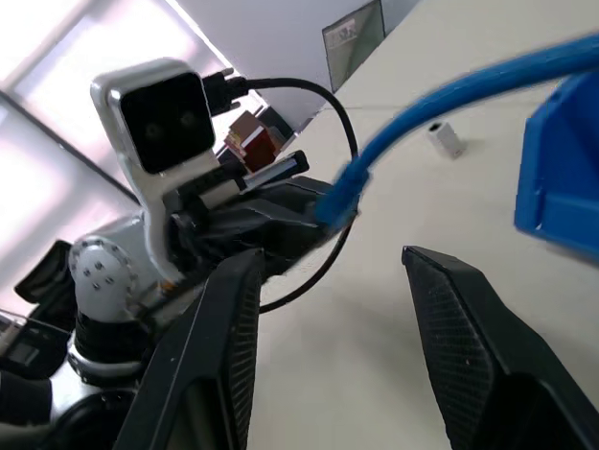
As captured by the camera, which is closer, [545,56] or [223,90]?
[545,56]

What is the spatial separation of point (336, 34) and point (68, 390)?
4.340 feet

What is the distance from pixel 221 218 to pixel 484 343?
0.122 metres

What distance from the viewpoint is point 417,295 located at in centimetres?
9.5

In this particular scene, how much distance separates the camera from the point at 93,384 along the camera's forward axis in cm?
29.4

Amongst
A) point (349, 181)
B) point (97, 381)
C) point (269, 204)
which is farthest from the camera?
point (97, 381)

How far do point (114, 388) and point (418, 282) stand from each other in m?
0.294

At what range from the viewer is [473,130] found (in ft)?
1.162

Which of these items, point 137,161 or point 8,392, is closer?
point 137,161

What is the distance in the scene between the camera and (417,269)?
9.4 centimetres

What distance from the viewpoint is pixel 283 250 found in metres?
0.141

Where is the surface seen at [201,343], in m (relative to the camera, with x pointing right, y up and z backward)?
(-0.016, -0.020, -0.063)

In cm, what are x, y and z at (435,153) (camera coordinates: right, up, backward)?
(13.3, 6.9, -36.9)

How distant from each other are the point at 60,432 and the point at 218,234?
239 mm

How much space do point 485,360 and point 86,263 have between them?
0.858 feet

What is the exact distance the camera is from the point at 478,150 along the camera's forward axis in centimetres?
33.1

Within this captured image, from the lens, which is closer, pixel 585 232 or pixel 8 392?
pixel 585 232

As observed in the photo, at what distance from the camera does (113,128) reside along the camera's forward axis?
16.7cm

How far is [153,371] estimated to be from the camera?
0.061m

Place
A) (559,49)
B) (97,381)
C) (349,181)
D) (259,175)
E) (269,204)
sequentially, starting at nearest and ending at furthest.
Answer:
(559,49), (349,181), (269,204), (259,175), (97,381)

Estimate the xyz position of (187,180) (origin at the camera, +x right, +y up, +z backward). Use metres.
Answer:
(-0.056, 0.022, -0.188)

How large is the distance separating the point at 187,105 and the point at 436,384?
15.5cm

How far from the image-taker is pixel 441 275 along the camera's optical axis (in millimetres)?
78
